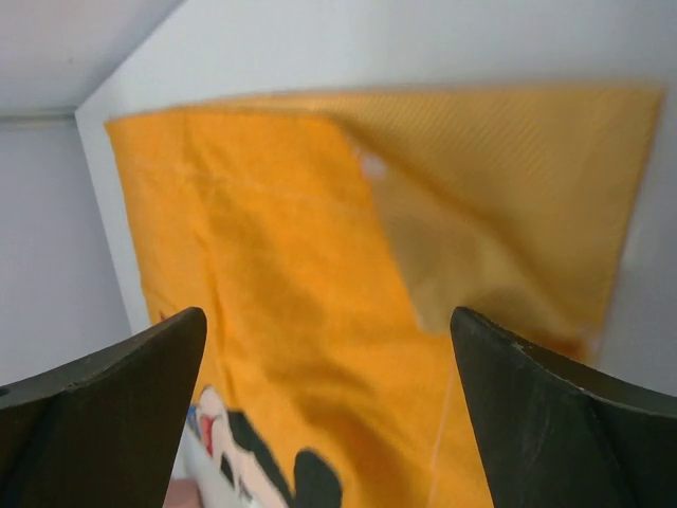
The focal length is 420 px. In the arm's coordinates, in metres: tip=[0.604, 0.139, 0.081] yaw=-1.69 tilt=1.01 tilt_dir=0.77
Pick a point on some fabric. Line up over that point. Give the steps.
Fabric: at (330, 404)
Spot straight below the gripper: (411, 285)
Gap right in the picture ≈ -0.059 m
Gap up in the picture ≈ -0.098 m
Picture right, in the arm's axes = (cos(yaw), sin(yaw)) = (cos(-1.69), sin(-1.69)) = (-0.119, -0.993)
Picture up, in the arm's axes = (-sin(yaw), cos(yaw)) = (0.993, -0.119)
Move = gap right * picture right + gap up * picture up = -0.059 * (-0.119, -0.993) + (-0.098) * (0.993, -0.119) = (-0.090, 0.070) m
Goal = tip + move = (0.604, 0.139) + (-0.090, 0.070) = (0.514, 0.209) m
Distance to move = sqrt((-0.090)^2 + 0.070^2) = 0.114 m
Lined up before the move (within 0.02 m)? 0.114 >= 0.02, so no
